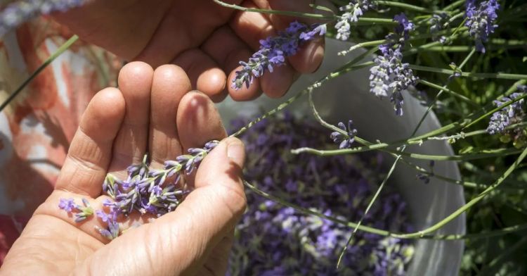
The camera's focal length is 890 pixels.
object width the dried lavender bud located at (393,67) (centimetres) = 2.3
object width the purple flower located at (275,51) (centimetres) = 1.9
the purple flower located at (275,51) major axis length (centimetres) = 6.6
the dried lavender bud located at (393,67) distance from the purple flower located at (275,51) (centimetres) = 7.9
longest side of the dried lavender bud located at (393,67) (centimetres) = 5.9
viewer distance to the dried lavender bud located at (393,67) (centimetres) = 52.7
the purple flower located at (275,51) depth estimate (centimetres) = 56.4
